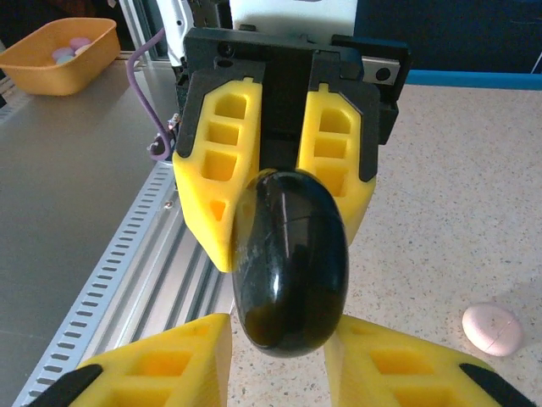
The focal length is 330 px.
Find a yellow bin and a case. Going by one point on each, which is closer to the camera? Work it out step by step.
Yellow bin: pixel (59, 51), depth ≈ 74.7 cm
Case: pixel (291, 254), depth ≈ 6.8 cm
Comparison: 6.8 < 74.7
Closer: case
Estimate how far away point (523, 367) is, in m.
0.30
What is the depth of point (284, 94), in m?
0.14
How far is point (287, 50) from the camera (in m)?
0.13
